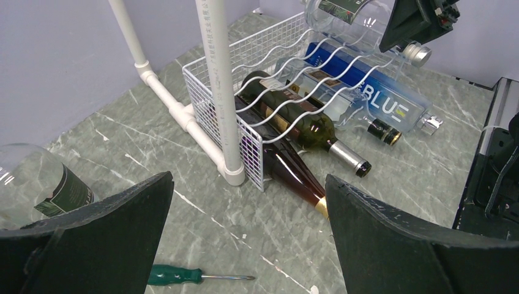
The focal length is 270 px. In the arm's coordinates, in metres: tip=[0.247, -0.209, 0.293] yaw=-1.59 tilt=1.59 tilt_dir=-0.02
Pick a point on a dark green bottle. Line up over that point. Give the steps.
Dark green bottle: at (312, 133)
Spot straight below the gripper: (263, 292)
Offset right in the picture ~ 0.087 m
Offset up in the picture ~ 0.231 m
Picture right, in the arm's axes = (cos(yaw), sin(yaw)) = (cos(-1.59), sin(-1.59)) = (-0.019, -1.000)
Picture up, in the arm's axes = (-sin(yaw), cos(yaw)) = (1.000, -0.019)
Move = offset right * picture right + offset up * picture up = 0.087 * (-0.019, -1.000) + 0.231 * (1.000, -0.019) = (0.229, -0.091) m
Target = tip + move = (0.247, -0.209) + (0.229, -0.091) = (0.476, -0.300) m
Distance to move = sqrt(0.229**2 + (-0.091)**2) = 0.246 m
Lined up before moving (within 0.02 m)? 0.246 >= 0.02, so no
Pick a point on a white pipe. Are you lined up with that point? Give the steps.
White pipe: at (210, 21)
Spot straight below the gripper: (263, 292)
Offset right in the picture ~ -0.037 m
Offset up in the picture ~ 0.154 m
Picture right, in the arm's axes = (cos(yaw), sin(yaw)) = (cos(-1.59), sin(-1.59)) = (-0.019, -1.000)
Picture up, in the arm's axes = (-sin(yaw), cos(yaw)) = (1.000, -0.019)
Move = offset right * picture right + offset up * picture up = -0.037 * (-0.019, -1.000) + 0.154 * (1.000, -0.019) = (0.155, 0.034) m
Target = tip + move = (0.247, -0.209) + (0.155, 0.034) = (0.402, -0.175) m
Distance to move = sqrt(0.155**2 + 0.034**2) = 0.159 m
Lined up (within 0.02 m)? 0.159 >= 0.02, so no
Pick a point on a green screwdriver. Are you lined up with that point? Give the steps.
Green screwdriver: at (166, 275)
Spot straight below the gripper: (263, 292)
Offset right in the picture ~ -0.131 m
Offset up in the picture ~ 0.015 m
Picture right, in the arm's axes = (cos(yaw), sin(yaw)) = (cos(-1.59), sin(-1.59)) = (-0.019, -1.000)
Picture up, in the arm's axes = (-sin(yaw), cos(yaw)) = (1.000, -0.019)
Move = offset right * picture right + offset up * picture up = -0.131 * (-0.019, -1.000) + 0.015 * (1.000, -0.019) = (0.017, 0.131) m
Target = tip + move = (0.247, -0.209) + (0.017, 0.131) = (0.264, -0.078) m
Distance to move = sqrt(0.017**2 + 0.131**2) = 0.132 m
Lined up (within 0.02 m)? 0.132 >= 0.02, so no
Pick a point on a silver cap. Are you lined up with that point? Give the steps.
Silver cap: at (417, 52)
Spot straight below the gripper: (263, 292)
Offset right in the picture ~ 0.255 m
Offset up in the picture ~ 0.313 m
Picture right, in the arm's axes = (cos(yaw), sin(yaw)) = (cos(-1.59), sin(-1.59)) = (-0.019, -1.000)
Picture up, in the arm's axes = (-sin(yaw), cos(yaw)) = (1.000, -0.019)
Move = offset right * picture right + offset up * picture up = 0.255 * (-0.019, -1.000) + 0.313 * (1.000, -0.019) = (0.308, -0.261) m
Target = tip + move = (0.247, -0.209) + (0.308, -0.261) = (0.555, -0.470) m
Distance to move = sqrt(0.308**2 + (-0.261)**2) = 0.404 m
Lined up (within 0.02 m)? 0.404 >= 0.02, so no
